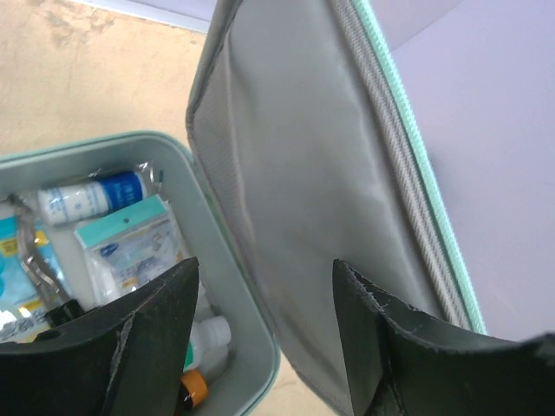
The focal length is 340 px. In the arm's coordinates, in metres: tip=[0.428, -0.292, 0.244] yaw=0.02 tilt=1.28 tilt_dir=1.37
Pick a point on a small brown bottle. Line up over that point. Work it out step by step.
Small brown bottle: at (193, 389)
Spot straight below the gripper: (128, 304)
Error right in the image: about 0.056 m
Error up in the image: about -0.072 m
Image right, in the arm's axes = (cos(yaw), sin(yaw)) = (cos(0.02), sin(0.02)) = (1.000, 0.020)
Image up, in the arm's axes = (-sin(yaw), cos(yaw)) = (-0.020, 1.000)
Move = error right * image right + error up * image up = 0.056 * (1.000, 0.020) + (-0.072) * (-0.020, 1.000) = (0.057, -0.071) m
New position = tip + move = (0.428, -0.292) + (0.057, -0.071) = (0.485, -0.363) m
Length of the move = sqrt(0.057^2 + (-0.071)^2) = 0.091 m
Lined up to begin with (within 0.02 m)? 0.091 >= 0.02, so no
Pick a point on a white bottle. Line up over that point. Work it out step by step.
White bottle: at (211, 334)
Spot straight below the gripper: (128, 304)
Error right in the image: about 0.068 m
Error up in the image: about -0.026 m
Image right, in the arm's axes = (cos(yaw), sin(yaw)) = (cos(0.02), sin(0.02)) = (1.000, 0.020)
Image up, in the arm's axes = (-sin(yaw), cos(yaw)) = (-0.020, 1.000)
Move = error right * image right + error up * image up = 0.068 * (1.000, 0.020) + (-0.026) * (-0.020, 1.000) = (0.069, -0.025) m
New position = tip + move = (0.428, -0.292) + (0.069, -0.025) = (0.497, -0.317) m
Length of the move = sqrt(0.069^2 + (-0.025)^2) = 0.073 m
Lined up to begin with (within 0.02 m)? 0.073 >= 0.02, so no
